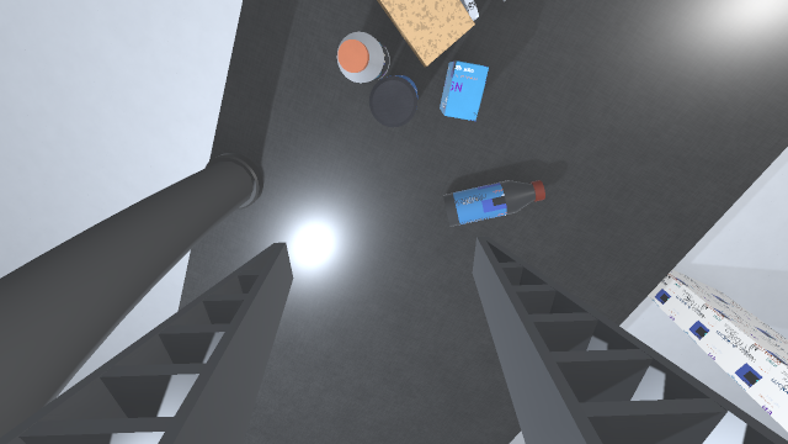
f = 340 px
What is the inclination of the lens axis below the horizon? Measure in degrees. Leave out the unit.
66

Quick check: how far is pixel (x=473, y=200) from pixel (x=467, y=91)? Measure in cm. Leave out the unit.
16

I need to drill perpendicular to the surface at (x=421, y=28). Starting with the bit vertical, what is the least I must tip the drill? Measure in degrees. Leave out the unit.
0

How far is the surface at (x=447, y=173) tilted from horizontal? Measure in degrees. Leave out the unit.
0

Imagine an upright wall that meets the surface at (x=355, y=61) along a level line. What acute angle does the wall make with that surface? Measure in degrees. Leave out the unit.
90

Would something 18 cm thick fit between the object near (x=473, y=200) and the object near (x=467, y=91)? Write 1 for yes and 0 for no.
0

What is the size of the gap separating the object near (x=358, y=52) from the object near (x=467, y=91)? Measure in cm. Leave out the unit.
8

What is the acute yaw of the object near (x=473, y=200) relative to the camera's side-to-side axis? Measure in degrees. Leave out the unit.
15

